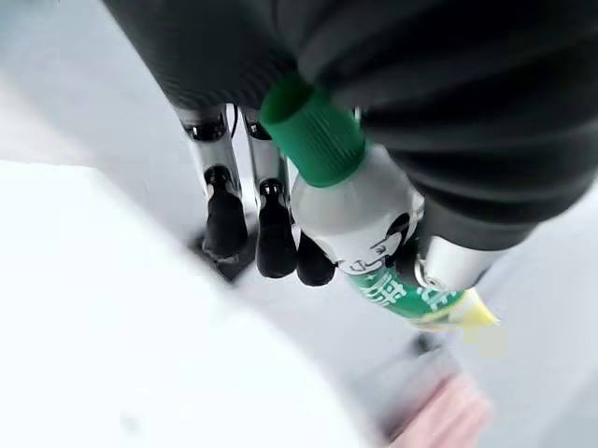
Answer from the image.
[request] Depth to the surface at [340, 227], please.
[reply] From the lens, the surface at [340, 227] is about 9.8 centimeters away.
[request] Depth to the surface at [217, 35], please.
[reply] From the lens, the surface at [217, 35] is about 5.4 centimeters away.
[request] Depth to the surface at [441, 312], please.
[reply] From the lens, the surface at [441, 312] is about 13.3 centimeters away.
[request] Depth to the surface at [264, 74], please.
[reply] From the lens, the surface at [264, 74] is about 6.4 centimeters away.
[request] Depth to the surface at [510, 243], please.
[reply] From the lens, the surface at [510, 243] is about 7.4 centimeters away.
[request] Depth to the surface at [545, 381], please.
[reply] From the lens, the surface at [545, 381] is about 92.9 centimeters away.
